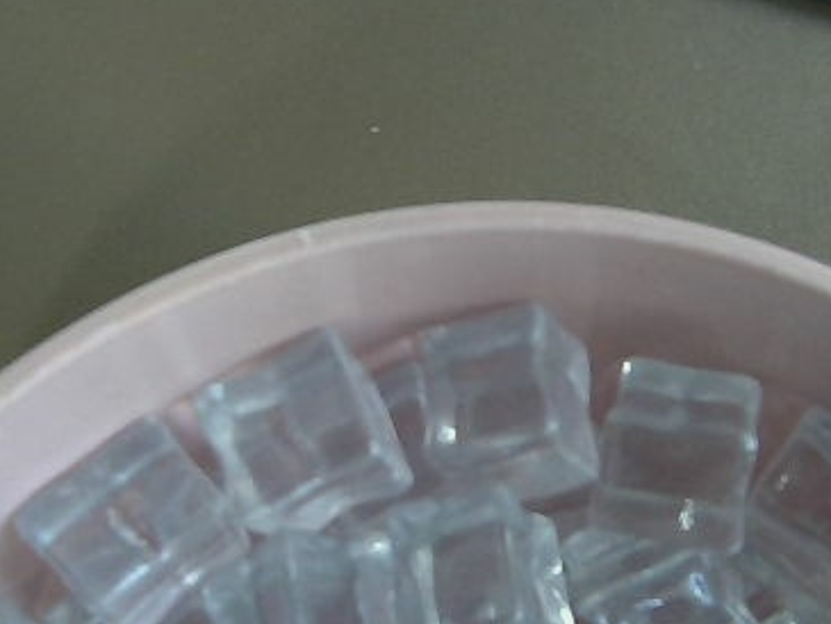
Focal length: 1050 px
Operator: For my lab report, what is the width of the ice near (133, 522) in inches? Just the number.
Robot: 1.0
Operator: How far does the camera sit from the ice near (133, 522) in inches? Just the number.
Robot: 6.1
